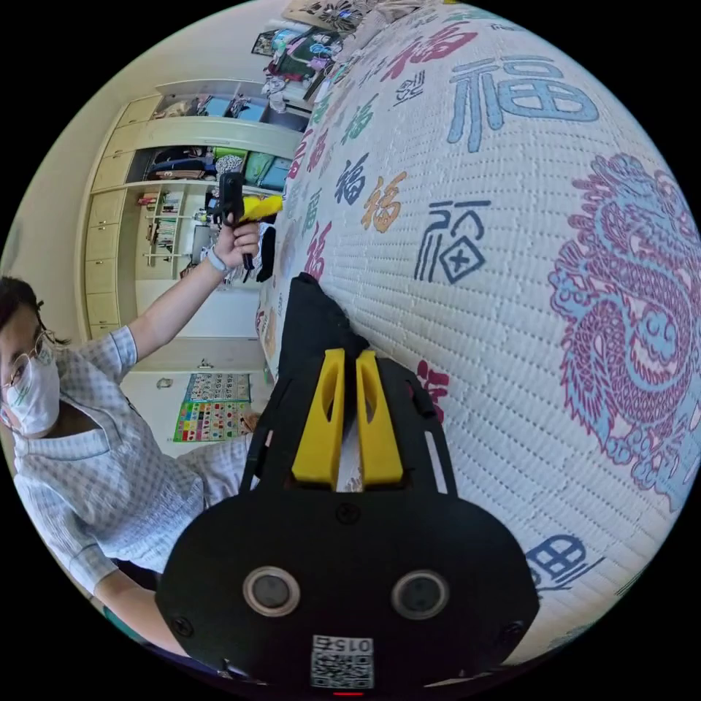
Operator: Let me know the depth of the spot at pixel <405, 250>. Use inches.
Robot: The camera is 5.6 in from the spot at pixel <405, 250>.
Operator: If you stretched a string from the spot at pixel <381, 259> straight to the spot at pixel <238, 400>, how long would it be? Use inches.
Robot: It's about 78.2 in.
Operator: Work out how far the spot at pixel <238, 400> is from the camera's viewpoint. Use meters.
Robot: It's 1.745 m away.
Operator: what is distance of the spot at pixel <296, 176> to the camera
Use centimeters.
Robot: That's 50.8 cm.
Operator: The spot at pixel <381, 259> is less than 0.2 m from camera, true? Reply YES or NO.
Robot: YES.
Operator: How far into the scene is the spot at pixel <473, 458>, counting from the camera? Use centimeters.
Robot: Roughly 10.0 cm from the viewpoint.
